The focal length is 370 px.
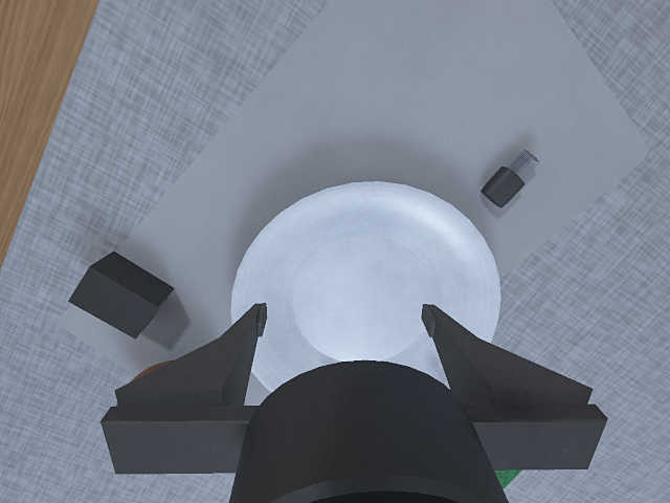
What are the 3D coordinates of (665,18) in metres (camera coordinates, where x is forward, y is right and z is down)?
(0.211, 0.189, -0.133)

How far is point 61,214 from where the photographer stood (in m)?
0.233

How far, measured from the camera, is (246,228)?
0.242 m

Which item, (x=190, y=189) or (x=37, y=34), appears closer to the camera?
(x=190, y=189)

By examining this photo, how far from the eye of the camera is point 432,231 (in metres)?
0.233

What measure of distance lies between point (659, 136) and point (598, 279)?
99 millimetres

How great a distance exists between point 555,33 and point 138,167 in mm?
257

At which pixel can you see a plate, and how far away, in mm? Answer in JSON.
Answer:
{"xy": [363, 280], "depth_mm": 253}

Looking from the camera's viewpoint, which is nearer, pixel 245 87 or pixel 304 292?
pixel 245 87

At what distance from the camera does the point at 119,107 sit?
0.703ft

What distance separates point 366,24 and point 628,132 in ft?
0.578

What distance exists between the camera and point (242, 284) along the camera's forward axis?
0.231 metres

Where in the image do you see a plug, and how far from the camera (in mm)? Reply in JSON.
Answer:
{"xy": [510, 178], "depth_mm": 225}

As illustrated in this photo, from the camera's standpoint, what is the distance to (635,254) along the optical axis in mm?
260

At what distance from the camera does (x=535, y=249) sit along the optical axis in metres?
0.255

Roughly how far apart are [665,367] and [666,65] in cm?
22.6

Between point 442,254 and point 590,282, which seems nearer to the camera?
point 442,254

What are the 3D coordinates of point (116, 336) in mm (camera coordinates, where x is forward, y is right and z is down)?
(264, -156, 61)

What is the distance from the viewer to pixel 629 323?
0.279 m

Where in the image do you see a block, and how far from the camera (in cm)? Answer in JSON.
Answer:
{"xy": [120, 293], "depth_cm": 22.3}
